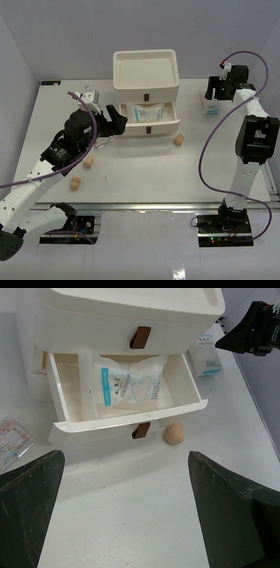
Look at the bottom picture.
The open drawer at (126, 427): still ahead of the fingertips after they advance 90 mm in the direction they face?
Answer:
Yes.
